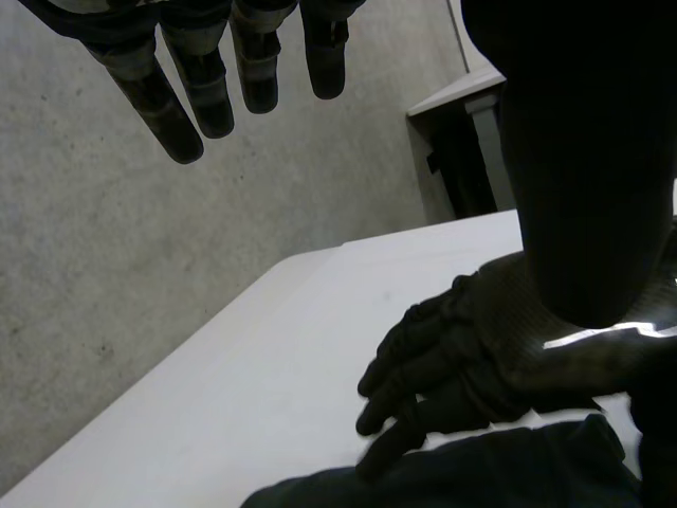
The depth of pixel [360, 442] is 36.8 cm.
The straight-line distance between pixel [602, 309] and pixel [513, 357] is 4.6 cm.
Pixel [602, 309] appears at a camera distance of 15.7 cm.
The camera is separated from pixel [408, 365] by 24.1 cm.
From the camera's viewpoint, the farther of pixel [513, 357] and pixel [212, 58] is pixel [513, 357].
A string stretched from pixel [212, 58] to pixel [511, 398] would measure 19.3 cm.
The distance from the camera to pixel [318, 103] is 111.6 cm.
